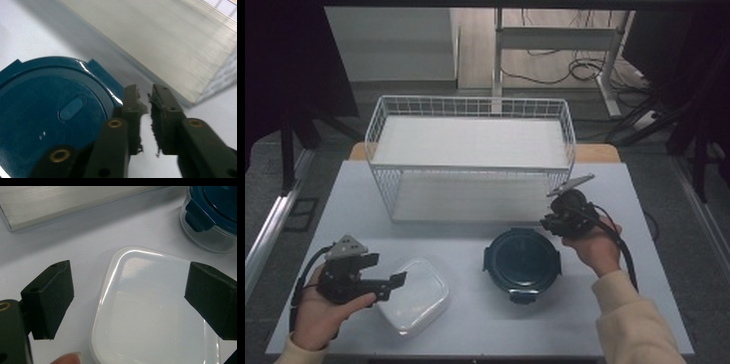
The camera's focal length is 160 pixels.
> which one is more distant the lid @ (37, 122) or the spot at pixel (198, 128)
lid @ (37, 122)
> Depth reading at the spot at pixel (132, 17) (millimetres)? A rough figure will do. Digits only.
241
> Estimate the true distance between the spot at pixel (135, 167) and the spot at pixel (198, 128). Answer in millimetres. A rough figure will do. Digits only.
146
> Tell me which of the spot at pixel (135, 167) and the spot at pixel (38, 34) sits nearer to the lens.
spot at pixel (135, 167)
> Looking at this photo, what's the depth of the spot at pixel (95, 47) (millimetres)? A rough figure will do. Digits only.
244
> Distance, the spot at pixel (132, 17) to the lid @ (37, 122) (millimetres)? A rough figure will do. Digits only.
192
